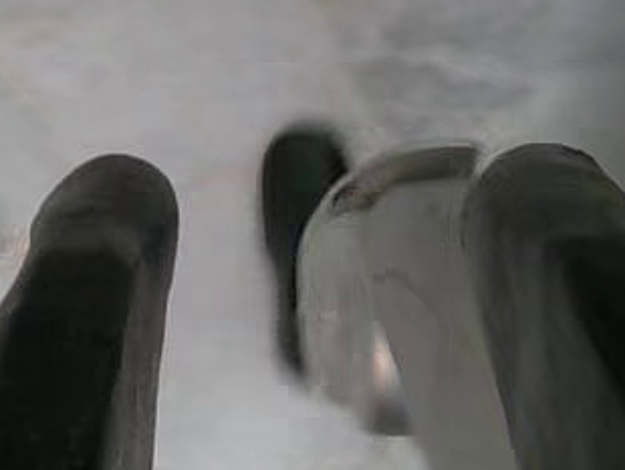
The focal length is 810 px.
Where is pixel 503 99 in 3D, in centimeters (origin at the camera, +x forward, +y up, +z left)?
(61.5, 10.2, -14.2)

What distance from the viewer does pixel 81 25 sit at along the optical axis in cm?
57.0

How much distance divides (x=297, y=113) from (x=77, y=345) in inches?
21.40

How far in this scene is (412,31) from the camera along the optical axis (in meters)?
0.598

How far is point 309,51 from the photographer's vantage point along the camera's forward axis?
23.26 inches

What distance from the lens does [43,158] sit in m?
0.583

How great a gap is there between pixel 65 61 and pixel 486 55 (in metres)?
0.310

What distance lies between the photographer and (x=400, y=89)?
0.604 metres

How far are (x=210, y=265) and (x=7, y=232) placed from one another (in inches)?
5.95

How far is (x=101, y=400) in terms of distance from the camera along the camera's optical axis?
0.060m

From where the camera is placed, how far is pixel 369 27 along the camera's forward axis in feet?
1.948

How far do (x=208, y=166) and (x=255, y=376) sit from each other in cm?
15.7

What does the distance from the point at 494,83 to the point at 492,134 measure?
0.038 m

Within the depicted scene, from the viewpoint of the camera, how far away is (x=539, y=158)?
102mm

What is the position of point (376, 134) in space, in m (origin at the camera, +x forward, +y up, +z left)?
(0.608, 0.075, -0.046)

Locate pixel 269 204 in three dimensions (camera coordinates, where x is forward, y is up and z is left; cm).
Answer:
(59.3, 2.2, 3.2)

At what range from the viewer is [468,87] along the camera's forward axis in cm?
61.0

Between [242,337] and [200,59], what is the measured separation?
8.09 inches
